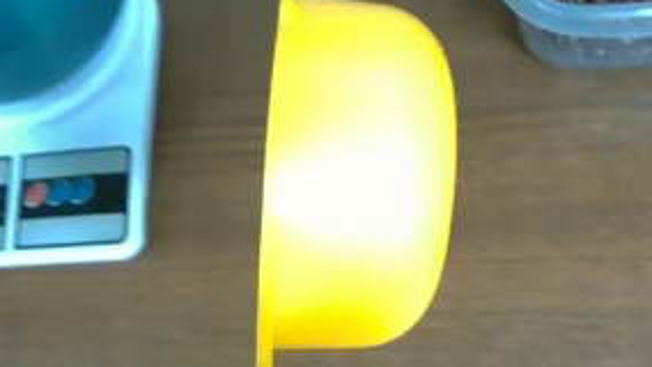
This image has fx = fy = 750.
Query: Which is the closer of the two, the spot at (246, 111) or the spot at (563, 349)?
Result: The spot at (563, 349)
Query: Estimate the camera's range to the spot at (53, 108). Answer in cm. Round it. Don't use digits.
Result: Forty-two centimetres
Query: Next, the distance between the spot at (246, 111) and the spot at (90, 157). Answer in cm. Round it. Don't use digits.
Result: Nine centimetres
